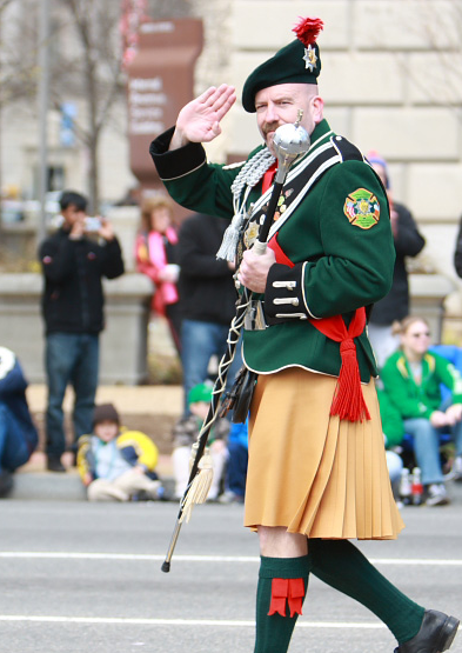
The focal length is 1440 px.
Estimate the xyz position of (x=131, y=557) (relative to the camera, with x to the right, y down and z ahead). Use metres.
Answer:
(-0.55, 1.28, 7.94)

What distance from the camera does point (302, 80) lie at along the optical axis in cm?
459

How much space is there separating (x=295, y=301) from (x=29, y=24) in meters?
38.3

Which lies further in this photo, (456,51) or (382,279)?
(456,51)

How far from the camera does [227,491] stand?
10.2m

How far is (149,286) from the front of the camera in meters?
15.0

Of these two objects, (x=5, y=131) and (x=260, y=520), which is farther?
(x=5, y=131)

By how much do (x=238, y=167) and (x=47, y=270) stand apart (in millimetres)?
5873

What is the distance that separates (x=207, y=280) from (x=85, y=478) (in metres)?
1.75

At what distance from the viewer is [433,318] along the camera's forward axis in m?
13.9

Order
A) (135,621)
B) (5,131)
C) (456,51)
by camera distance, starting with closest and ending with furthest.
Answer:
(135,621)
(456,51)
(5,131)

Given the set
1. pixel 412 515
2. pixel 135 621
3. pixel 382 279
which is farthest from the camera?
pixel 412 515

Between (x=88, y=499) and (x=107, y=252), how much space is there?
6.19 feet

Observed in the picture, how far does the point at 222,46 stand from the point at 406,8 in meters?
11.3

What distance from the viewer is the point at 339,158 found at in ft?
15.0

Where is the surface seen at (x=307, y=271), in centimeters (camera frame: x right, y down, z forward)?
(24, -17, 451)

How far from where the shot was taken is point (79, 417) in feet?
36.5

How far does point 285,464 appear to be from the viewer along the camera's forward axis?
456cm

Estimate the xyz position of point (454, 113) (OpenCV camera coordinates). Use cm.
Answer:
(264, -251, 1700)

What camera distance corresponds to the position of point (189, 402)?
10.6 meters

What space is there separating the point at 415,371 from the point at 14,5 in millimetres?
36863

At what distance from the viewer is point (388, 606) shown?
4.67m

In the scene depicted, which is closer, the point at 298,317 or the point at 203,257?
the point at 298,317
